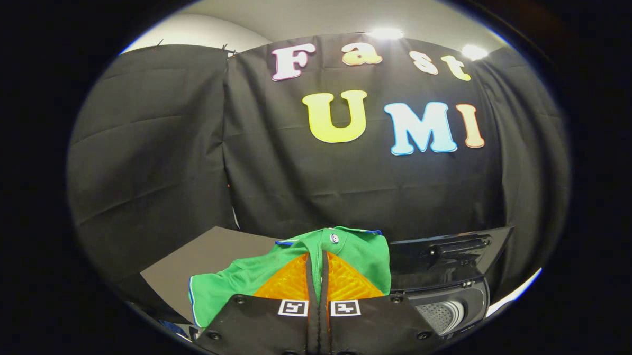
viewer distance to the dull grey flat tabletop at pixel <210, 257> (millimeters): 274
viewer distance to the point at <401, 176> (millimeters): 780
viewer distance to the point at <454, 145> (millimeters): 679
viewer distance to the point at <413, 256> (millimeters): 276
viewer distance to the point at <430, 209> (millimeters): 754
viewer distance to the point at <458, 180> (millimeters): 697
